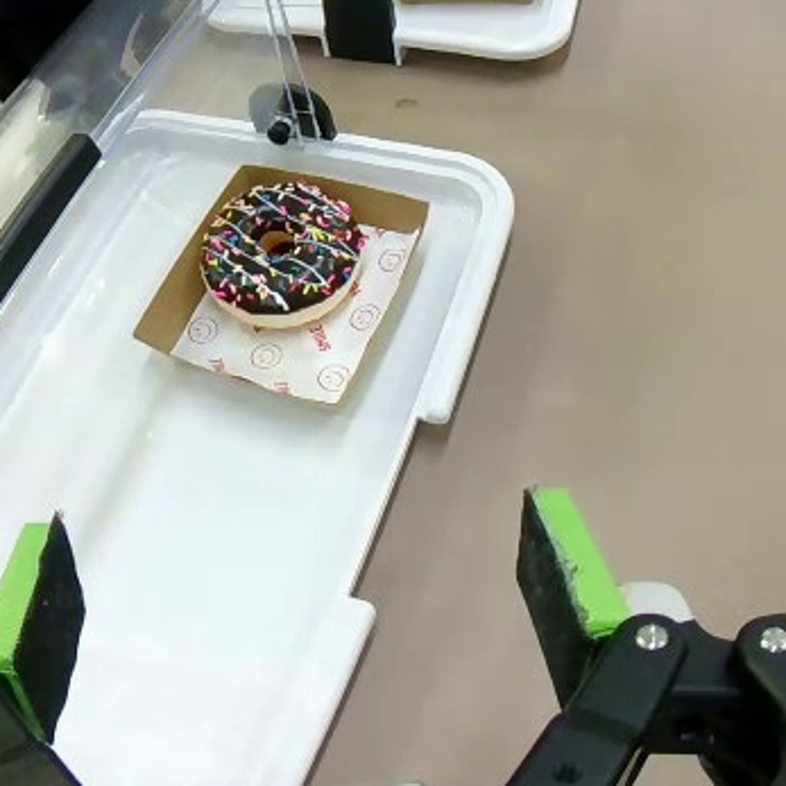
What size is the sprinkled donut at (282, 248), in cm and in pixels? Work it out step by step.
Actual size: about 9.2 cm
Edges: (245, 322), (316, 188)
Apparent size = sqrt((316 - 245)^2 + (322 - 188)^2) = 152 px
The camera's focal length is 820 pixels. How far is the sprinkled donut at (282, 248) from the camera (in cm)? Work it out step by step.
Depth = focal length * actual size / apparent size = 820 * 9.2 / 152 = 49.6 cm
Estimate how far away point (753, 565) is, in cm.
34.7
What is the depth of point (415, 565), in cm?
38.8
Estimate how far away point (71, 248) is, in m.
0.546
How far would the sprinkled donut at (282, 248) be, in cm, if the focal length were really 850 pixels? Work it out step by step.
Depth = focal length * actual size / apparent size = 850 * 9.2 / 152 = 51.4 cm
